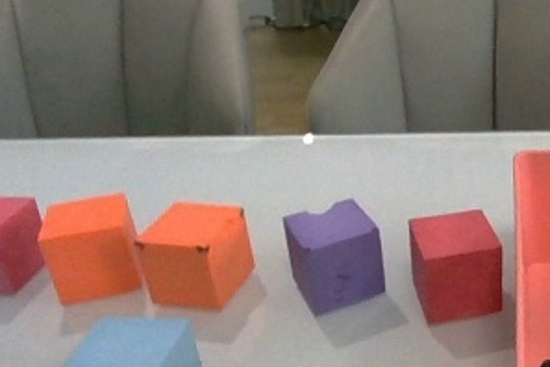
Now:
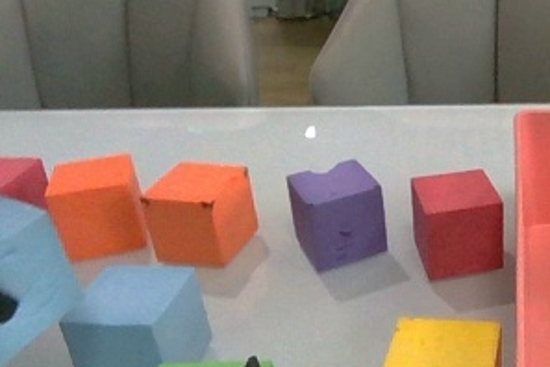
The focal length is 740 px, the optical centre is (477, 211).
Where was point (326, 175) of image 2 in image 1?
[323, 216]
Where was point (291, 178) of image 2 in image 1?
[288, 220]
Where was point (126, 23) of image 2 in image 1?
[122, 46]
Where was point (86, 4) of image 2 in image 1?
[81, 28]
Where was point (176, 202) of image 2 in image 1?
[171, 246]
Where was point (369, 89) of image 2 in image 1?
[366, 114]
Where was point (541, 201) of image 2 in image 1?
[541, 240]
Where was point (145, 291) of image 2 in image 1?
[139, 347]
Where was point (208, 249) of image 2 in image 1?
[203, 292]
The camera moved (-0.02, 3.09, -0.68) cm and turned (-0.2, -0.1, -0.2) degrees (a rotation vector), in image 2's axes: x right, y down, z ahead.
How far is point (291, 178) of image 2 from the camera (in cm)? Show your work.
Same point in image 1: (288, 220)
Lens distortion: small
With the camera's turn undone = (288, 220) rotated by (0.2, 0.1, 0.2) degrees = (289, 217)
Disparity in y = 217 - 178 = 39 px
Pixels from centre = 217 - 211 = 6 px
Depth = (focal length * move down - pixels from centre * move ahead) / disparity = (740 * 3.09 - 6 * (-0.68)) / 39 = (2286.6 - (-4.08)) / 39 = 2290.68 / 39 = 58.7 cm
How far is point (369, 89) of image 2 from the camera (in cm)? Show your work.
Same point in image 1: (366, 114)
Lens distortion: small
With the camera's turn undone = (366, 114) rotated by (0.2, 0.1, 0.2) degrees = (368, 111)
Disparity in y = 111 - 89 = 22 px
Pixels from centre = 111 - 211 = -100 px
Depth = (focal length * move down - pixels from centre * move ahead) / disparity = (740 * 3.09 - (-100) * (-0.68)) / 22 = (2286.6 - 68) / 22 = 2218.6 / 22 = 100.8 cm
